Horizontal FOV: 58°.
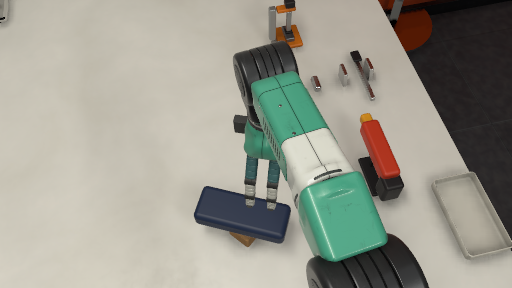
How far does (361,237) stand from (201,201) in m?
0.645

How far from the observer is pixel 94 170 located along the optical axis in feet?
3.969

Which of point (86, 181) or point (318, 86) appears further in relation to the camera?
point (318, 86)

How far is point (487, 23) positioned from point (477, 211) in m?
1.810

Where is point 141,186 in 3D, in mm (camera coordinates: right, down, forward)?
(-291, 108, 1182)

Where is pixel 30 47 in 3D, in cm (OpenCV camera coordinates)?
(-70.2, -30.0, 144.6)

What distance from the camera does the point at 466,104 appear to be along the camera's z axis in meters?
2.270

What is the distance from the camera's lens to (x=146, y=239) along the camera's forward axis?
110.7 centimetres

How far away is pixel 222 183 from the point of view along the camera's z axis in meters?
1.180

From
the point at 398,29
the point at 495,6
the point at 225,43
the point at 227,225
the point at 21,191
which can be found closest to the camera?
the point at 227,225

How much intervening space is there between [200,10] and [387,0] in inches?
52.55

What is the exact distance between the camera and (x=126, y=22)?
4.900 ft

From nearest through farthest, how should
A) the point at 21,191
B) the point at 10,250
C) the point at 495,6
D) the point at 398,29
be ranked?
1. the point at 10,250
2. the point at 21,191
3. the point at 398,29
4. the point at 495,6

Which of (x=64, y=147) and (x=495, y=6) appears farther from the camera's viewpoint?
(x=495, y=6)

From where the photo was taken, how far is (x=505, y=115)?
223.0 cm

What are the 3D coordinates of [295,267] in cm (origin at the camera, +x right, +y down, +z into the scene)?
(9.0, 28.3, 106.3)

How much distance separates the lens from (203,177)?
3.907ft

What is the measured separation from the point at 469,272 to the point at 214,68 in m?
0.862

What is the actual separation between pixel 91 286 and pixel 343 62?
2.987 feet

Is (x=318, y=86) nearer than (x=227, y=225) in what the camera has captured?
No

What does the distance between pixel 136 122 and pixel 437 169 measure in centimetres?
81.0

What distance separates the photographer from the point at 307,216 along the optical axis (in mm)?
458

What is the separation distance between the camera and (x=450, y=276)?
1043 millimetres
